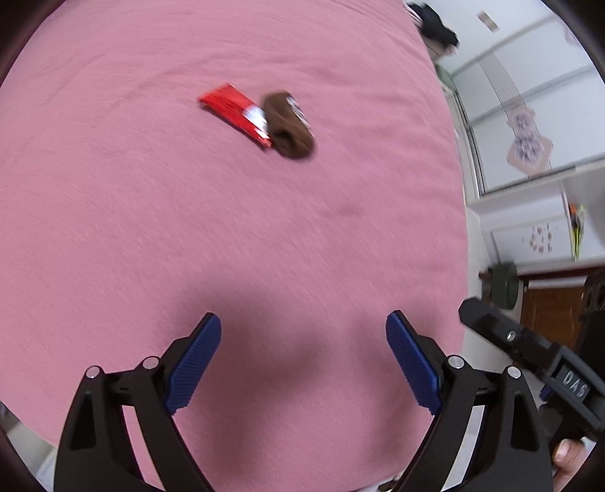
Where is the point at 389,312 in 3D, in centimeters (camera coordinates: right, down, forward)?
(10.9, 7.6, 27.6)

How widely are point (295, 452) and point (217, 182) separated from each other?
32.7 centimetres

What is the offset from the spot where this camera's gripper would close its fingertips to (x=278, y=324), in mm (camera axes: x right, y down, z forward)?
(-24, 37, 96)

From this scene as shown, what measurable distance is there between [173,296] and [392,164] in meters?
0.326

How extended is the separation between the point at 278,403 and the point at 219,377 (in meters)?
0.070

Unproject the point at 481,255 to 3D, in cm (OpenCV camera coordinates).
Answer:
(121.0, 1.8, 124.9)

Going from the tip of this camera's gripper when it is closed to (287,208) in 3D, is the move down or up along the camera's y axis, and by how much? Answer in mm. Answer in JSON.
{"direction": "up", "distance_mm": 81}

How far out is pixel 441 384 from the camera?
0.062m

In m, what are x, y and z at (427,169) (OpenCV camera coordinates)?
(0.213, -0.143, 0.341)

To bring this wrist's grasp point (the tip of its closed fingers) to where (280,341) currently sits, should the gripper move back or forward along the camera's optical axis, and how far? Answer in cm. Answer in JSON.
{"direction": "forward", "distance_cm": 9.4}

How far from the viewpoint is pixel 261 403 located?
0.683 ft

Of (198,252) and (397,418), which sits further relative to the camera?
(397,418)

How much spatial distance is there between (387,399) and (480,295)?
1.431 metres

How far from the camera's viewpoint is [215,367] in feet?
0.653

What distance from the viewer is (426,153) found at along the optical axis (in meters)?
0.348

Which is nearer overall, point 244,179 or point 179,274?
point 179,274

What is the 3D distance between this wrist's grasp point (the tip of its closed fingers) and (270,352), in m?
0.116

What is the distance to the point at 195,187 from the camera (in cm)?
21.2

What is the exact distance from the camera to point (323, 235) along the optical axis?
25.5 centimetres

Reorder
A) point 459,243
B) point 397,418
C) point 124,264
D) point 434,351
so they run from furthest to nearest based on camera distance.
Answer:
point 459,243 > point 397,418 > point 124,264 > point 434,351

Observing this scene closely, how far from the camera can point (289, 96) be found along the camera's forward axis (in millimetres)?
243

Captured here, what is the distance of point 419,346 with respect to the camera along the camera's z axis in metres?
0.081

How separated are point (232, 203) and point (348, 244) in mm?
135

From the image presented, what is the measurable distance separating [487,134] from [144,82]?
1799 millimetres

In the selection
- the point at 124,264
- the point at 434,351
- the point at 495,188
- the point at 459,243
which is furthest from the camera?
the point at 495,188

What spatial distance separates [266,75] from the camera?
0.253m

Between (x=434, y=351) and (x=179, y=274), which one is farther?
(x=179, y=274)
